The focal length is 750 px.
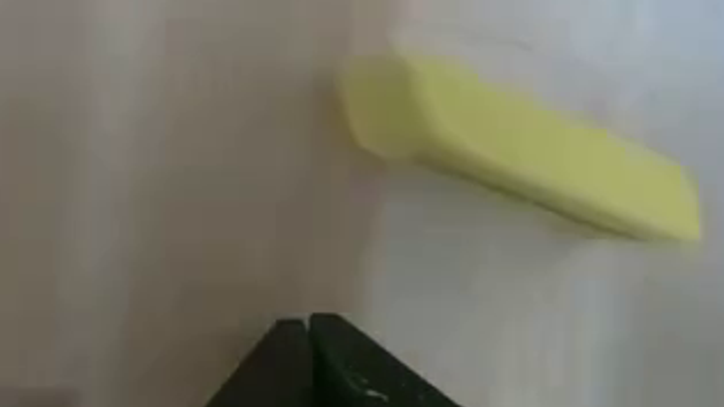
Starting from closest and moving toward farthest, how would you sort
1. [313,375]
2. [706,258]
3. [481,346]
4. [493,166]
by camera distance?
1. [313,375]
2. [493,166]
3. [481,346]
4. [706,258]

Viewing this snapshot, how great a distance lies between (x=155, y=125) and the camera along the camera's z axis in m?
0.104

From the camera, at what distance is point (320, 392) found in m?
0.087

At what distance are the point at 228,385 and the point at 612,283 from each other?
3.49 inches

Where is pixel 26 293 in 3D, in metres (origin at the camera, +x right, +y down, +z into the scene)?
(-0.046, 0.012, 0.096)

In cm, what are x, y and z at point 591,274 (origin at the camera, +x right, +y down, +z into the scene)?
(4.1, 1.3, 14.2)

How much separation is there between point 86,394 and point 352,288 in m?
0.044

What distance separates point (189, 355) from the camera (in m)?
0.107

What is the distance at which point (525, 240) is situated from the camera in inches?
5.31

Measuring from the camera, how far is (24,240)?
96mm

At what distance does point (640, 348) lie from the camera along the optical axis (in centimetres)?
14.8

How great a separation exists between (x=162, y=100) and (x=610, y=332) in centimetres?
9.2

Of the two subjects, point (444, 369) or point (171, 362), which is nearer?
point (171, 362)

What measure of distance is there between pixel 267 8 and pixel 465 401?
7.3 cm

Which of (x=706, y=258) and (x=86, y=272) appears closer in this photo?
(x=86, y=272)

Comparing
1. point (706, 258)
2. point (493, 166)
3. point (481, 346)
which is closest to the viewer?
point (493, 166)

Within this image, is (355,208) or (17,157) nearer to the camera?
(17,157)

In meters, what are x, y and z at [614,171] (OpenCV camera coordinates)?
(0.038, -0.005, 0.122)

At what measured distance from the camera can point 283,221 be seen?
4.47 inches

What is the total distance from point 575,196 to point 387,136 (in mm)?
30

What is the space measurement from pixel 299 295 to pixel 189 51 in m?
0.040

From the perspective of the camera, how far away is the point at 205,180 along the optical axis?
108 mm

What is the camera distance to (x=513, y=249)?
0.440ft
